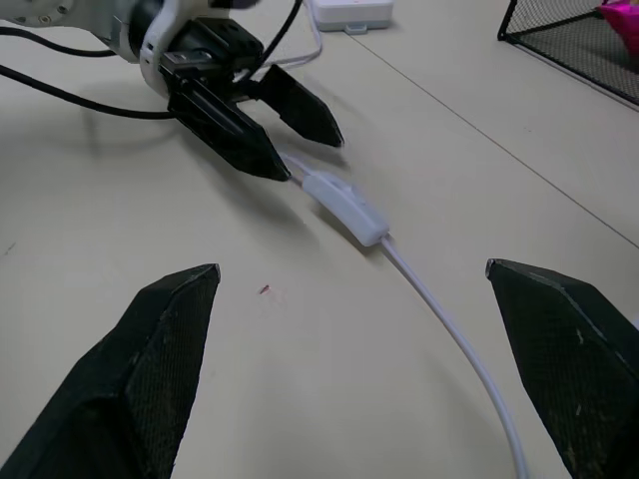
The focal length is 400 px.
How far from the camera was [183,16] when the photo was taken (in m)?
0.229

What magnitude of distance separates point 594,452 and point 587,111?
408 mm

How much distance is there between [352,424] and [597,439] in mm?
121

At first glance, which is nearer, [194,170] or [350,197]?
[350,197]

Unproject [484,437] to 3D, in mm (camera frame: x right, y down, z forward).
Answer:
(75, 87, 171)

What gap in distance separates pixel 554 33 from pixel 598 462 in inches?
22.18

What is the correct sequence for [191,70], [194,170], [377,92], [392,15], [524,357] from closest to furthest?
[524,357] → [191,70] → [194,170] → [377,92] → [392,15]

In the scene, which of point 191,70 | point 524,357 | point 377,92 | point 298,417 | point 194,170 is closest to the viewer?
point 524,357

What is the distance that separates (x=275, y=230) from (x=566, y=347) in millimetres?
191

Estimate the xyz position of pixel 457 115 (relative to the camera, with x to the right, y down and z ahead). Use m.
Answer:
(0.129, -0.112, 0.353)

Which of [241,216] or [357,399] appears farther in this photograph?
[241,216]

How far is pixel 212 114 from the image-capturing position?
215mm

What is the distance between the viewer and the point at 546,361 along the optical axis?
7.6 cm

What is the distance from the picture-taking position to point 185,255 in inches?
9.04

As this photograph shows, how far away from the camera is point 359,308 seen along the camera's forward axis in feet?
0.704

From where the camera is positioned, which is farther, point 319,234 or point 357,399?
point 319,234

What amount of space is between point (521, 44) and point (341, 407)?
46.6 cm

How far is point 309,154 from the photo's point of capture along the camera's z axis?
0.297m

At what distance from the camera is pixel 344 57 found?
0.407 m

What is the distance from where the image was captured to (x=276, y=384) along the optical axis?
0.179m

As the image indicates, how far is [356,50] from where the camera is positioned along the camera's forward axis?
16.51 inches

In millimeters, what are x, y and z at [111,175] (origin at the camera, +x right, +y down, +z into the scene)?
(-139, -44, 268)

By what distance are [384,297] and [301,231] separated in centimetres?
6.7
